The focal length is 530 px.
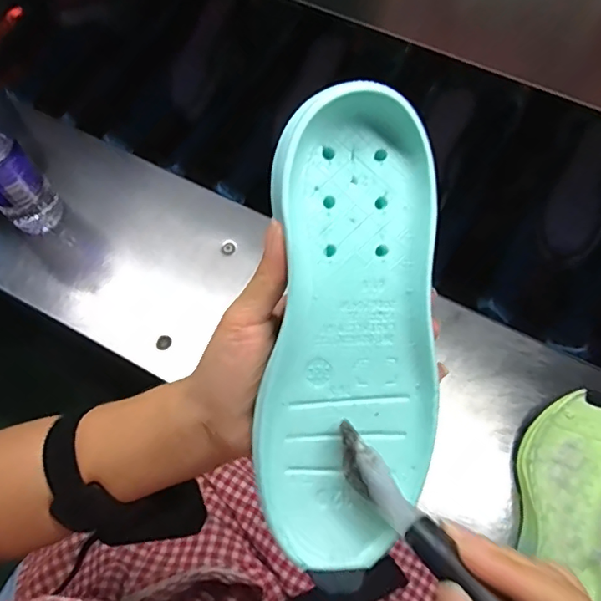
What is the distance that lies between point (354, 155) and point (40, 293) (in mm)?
509

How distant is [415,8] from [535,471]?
0.515 m

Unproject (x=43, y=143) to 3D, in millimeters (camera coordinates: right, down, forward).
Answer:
(-348, -213, 709)

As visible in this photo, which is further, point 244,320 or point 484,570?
point 244,320

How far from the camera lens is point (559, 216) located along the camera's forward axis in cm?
66.9

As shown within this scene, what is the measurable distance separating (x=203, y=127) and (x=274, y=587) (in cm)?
61.2

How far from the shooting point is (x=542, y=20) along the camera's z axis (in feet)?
1.881

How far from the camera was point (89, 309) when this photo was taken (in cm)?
64.1

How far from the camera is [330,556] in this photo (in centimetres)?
24.8

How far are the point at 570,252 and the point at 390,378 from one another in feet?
1.648

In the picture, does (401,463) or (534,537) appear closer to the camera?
(401,463)

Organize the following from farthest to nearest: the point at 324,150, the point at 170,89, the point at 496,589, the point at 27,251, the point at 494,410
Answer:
the point at 170,89 > the point at 27,251 > the point at 494,410 > the point at 324,150 > the point at 496,589

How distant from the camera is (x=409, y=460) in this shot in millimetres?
260

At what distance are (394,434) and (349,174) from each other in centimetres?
12.9

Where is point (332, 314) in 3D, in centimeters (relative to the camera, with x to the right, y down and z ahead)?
(1.5, 0.7, 25.4)

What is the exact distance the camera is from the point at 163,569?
1.506 feet

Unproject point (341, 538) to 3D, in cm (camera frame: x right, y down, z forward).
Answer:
(2.0, 11.4, 25.2)

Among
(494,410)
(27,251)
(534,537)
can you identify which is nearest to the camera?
(534,537)

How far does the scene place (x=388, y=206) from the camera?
253 millimetres

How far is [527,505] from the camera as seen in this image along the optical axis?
1.645 ft

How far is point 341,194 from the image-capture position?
250mm

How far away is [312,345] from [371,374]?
34 mm
